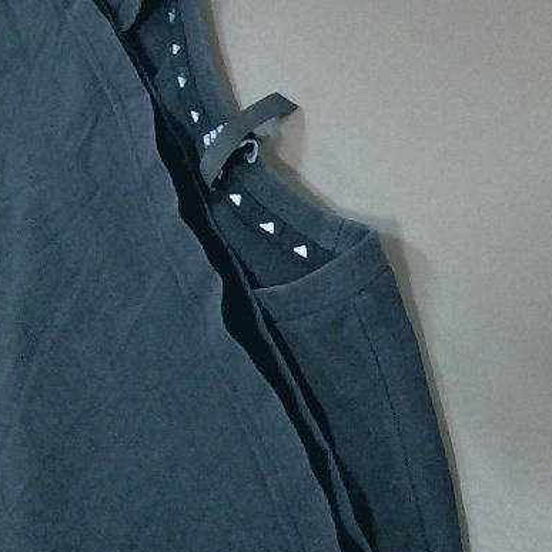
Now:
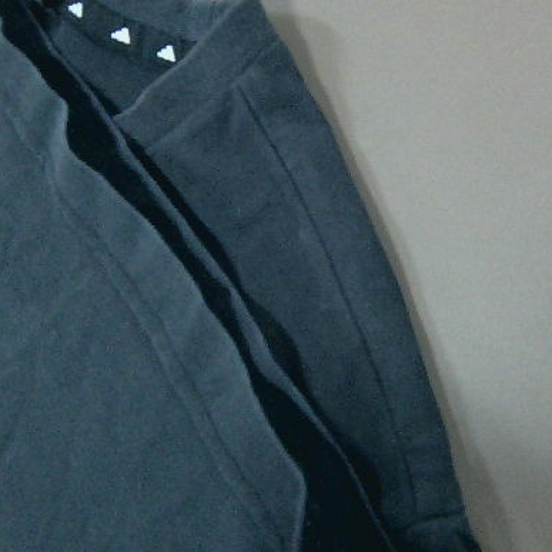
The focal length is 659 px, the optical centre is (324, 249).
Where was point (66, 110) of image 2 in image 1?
[221, 286]
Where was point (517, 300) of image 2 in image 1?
[535, 515]
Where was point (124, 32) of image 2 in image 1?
[270, 225]
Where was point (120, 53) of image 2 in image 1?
[264, 238]
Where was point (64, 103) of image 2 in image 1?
[221, 280]
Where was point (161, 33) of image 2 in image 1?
[298, 234]
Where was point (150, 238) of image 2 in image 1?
[274, 403]
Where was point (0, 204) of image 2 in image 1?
[160, 337]
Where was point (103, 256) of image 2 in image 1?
[236, 402]
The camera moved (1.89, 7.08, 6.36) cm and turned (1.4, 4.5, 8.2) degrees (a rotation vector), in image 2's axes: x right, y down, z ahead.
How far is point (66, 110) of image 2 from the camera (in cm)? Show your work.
Match in image 1: (221, 286)
Lens distortion: small
With the camera's turn undone = (221, 286) rotated by (-1.4, -4.5, -8.2) degrees = (175, 321)
Shift in y = 321 - 110 = 211 px
Pixels from centre = 321 - 249 = 72 px
Depth = (focal length * move down - pixels from centre * move ahead) / shift = (659 * 7.08 - 72 * 6.36) / 211 = (4665.72 - 457.92) / 211 = 4207.8 / 211 = 19.9 cm
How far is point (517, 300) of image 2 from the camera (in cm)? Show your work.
Match in image 1: (535, 515)
Lens distortion: small
With the camera's turn undone = (535, 515) rotated by (-1.4, -4.5, -8.2) degrees = (517, 498)
Shift in y = 498 - 300 = 198 px
Pixels from centre = 498 - 249 = 249 px
Depth = (focal length * move down - pixels from centre * move ahead) / shift = (659 * 7.08 - 249 * 6.36) / 198 = (4665.72 - 1583.64) / 198 = 3082.08 / 198 = 15.6 cm
